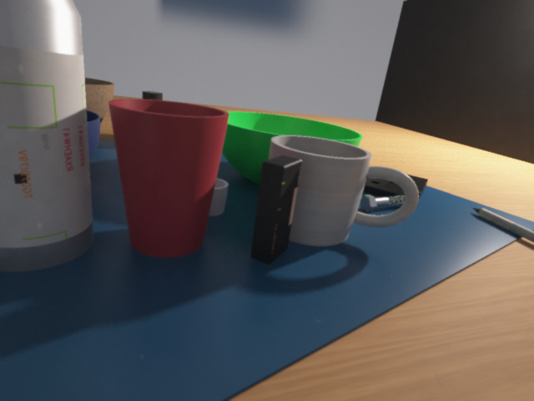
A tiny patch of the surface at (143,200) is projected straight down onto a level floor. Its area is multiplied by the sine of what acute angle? 7°
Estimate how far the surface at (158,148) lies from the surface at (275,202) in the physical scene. 8cm
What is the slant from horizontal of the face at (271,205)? 90°
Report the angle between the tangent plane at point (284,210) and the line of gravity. 0°
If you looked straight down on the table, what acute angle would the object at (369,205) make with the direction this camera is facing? 58°
